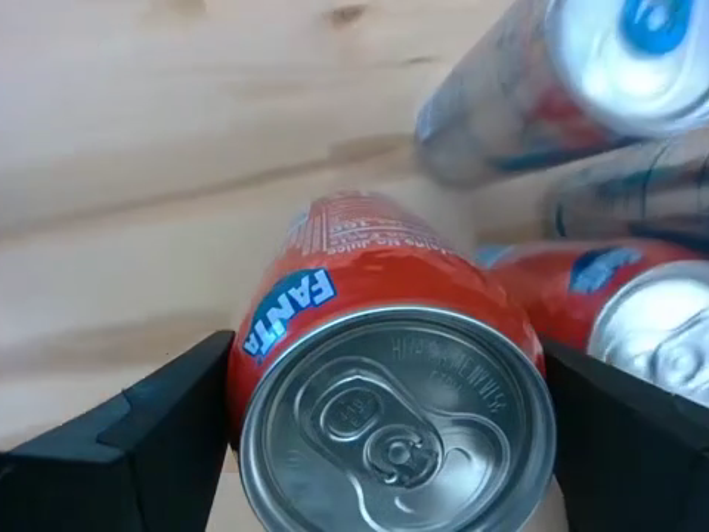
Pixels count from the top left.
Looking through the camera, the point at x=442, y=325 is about 8 cm away.
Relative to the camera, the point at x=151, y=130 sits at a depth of 24 cm.
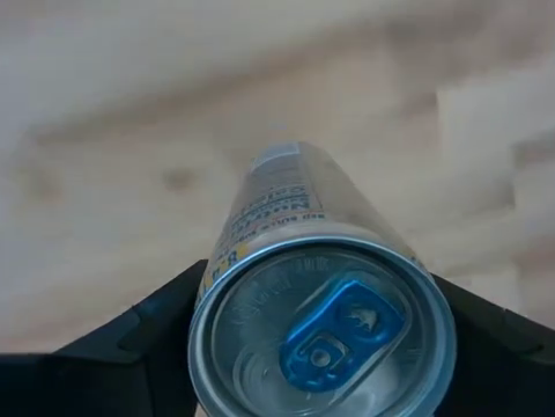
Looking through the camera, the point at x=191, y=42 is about 20 cm away.
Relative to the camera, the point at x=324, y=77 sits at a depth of 21 cm.
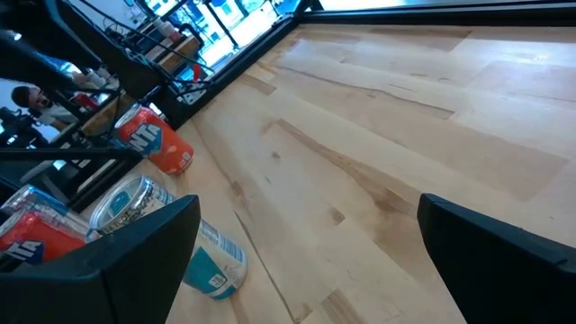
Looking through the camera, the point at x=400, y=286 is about 21 cm away.
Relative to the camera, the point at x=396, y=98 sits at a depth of 34 cm.
